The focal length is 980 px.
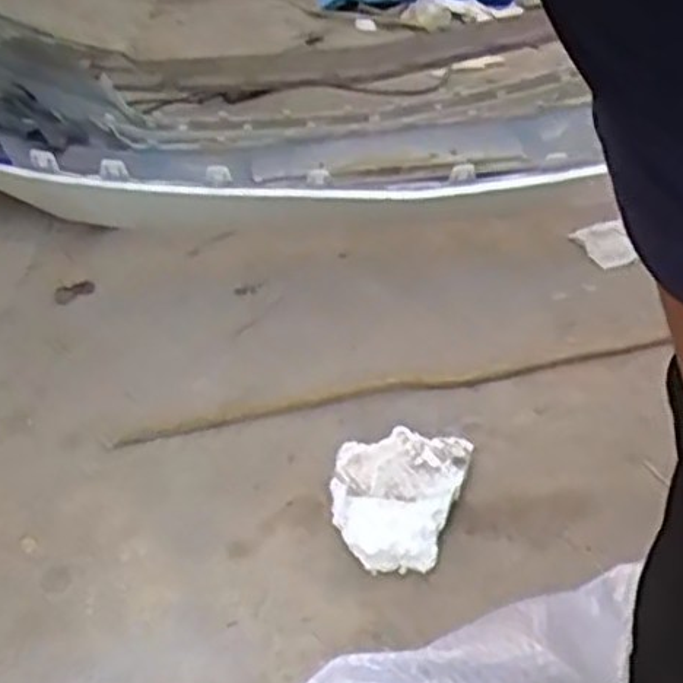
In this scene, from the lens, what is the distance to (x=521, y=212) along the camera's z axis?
146.4cm

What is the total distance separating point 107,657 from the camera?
0.834m

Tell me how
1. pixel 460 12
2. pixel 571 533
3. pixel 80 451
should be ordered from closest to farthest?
pixel 571 533
pixel 80 451
pixel 460 12

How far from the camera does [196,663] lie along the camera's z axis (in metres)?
0.832

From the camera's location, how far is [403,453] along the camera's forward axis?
0.988m

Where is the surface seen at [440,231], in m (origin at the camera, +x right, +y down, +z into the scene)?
(0.139, -0.155, 1.403)

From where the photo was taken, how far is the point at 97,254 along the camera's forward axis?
1411 mm

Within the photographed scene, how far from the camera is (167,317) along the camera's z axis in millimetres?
1282

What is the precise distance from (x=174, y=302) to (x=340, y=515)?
1.617 ft

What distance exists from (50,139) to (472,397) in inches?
33.11

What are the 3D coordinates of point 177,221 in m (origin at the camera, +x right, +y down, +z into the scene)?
(-0.249, -0.182, 1.489)

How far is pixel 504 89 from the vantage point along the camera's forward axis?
68.61 inches

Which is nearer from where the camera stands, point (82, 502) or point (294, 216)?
point (82, 502)

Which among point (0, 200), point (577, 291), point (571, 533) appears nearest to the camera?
point (571, 533)

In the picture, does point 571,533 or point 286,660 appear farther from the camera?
point 571,533

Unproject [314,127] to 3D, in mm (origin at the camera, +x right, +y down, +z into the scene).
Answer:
(-46, -360, 1673)

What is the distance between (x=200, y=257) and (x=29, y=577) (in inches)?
24.90

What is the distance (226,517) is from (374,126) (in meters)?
0.940

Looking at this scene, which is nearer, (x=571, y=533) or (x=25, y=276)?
(x=571, y=533)

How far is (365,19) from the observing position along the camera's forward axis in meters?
2.243

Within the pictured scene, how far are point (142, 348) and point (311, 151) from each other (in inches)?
22.43

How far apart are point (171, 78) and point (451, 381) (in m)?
0.891

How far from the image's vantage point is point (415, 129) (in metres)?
1.668
